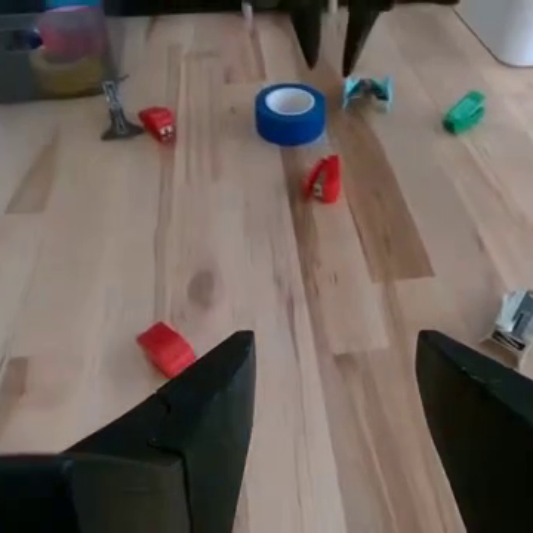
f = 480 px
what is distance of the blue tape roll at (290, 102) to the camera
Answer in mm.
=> 434
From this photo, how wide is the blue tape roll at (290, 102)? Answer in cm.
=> 5.8
